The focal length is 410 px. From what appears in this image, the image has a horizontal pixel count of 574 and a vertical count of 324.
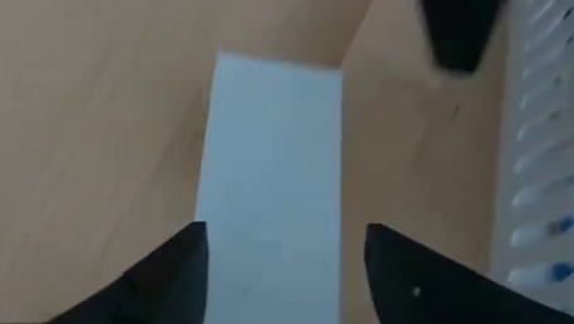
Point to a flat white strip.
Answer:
(267, 229)

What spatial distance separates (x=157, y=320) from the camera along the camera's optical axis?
0.061 metres

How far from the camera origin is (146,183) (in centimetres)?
15.1

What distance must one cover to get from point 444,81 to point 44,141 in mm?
176

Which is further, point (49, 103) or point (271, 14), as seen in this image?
point (271, 14)

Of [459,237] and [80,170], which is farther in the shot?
[459,237]

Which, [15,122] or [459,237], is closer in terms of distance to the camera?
[15,122]

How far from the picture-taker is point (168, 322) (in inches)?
2.64

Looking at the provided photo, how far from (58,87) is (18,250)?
0.214 feet

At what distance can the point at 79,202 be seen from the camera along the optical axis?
0.143m

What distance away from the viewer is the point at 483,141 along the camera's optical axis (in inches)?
7.55

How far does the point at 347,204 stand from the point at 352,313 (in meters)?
0.041

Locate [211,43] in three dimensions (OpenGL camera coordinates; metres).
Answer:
(-0.034, 0.053, -0.180)

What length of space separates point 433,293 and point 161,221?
10.3cm

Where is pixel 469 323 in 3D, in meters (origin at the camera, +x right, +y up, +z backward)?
(0.027, -0.024, -0.064)

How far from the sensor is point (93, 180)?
0.147m

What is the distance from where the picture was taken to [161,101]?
0.541 ft

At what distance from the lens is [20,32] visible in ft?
0.521
